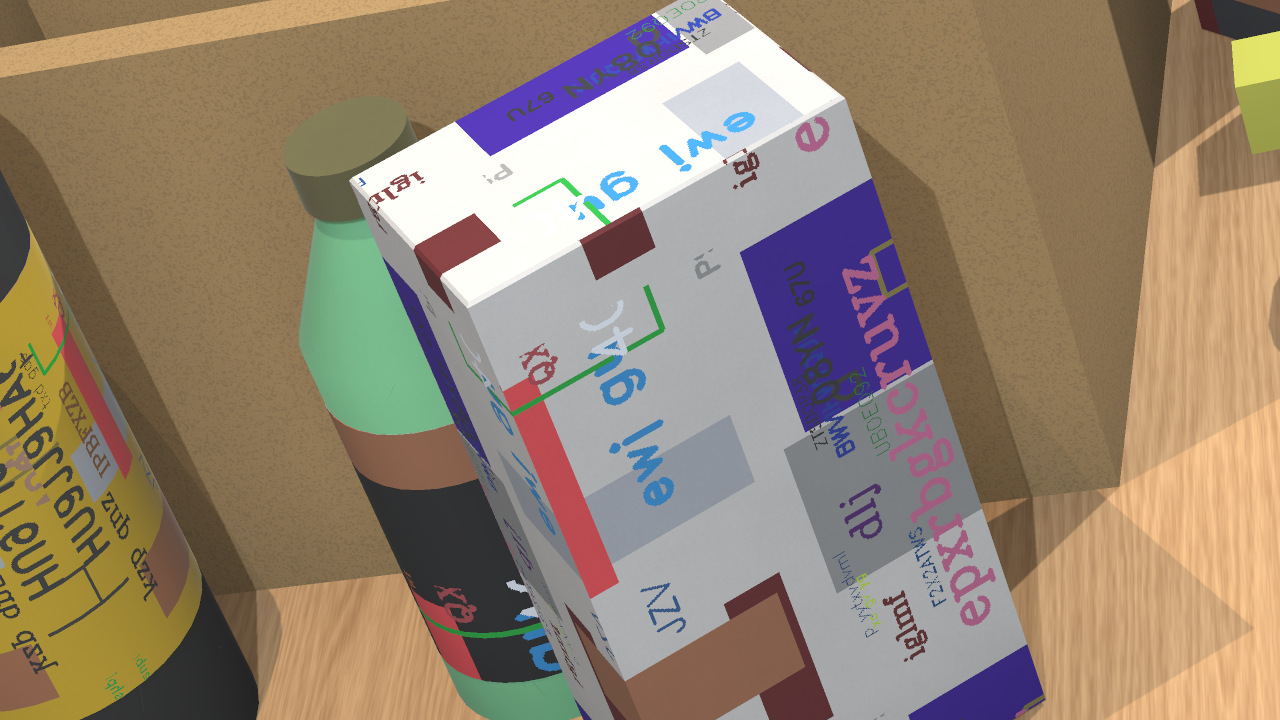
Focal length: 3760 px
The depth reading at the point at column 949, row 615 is 0.85 m.
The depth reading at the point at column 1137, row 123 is 1.01 m.
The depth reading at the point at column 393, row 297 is 0.86 m.
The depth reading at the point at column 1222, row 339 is 0.96 m.
